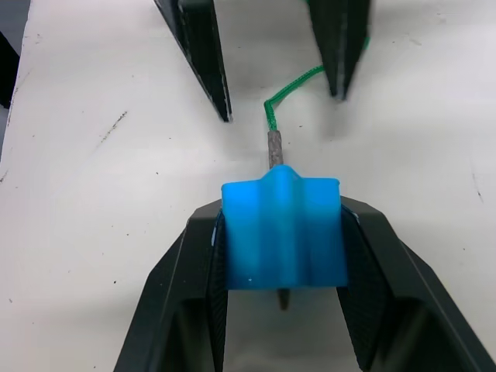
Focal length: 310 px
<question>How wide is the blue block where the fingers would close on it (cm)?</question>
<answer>3.0</answer>
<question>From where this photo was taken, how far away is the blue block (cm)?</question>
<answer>7.4</answer>
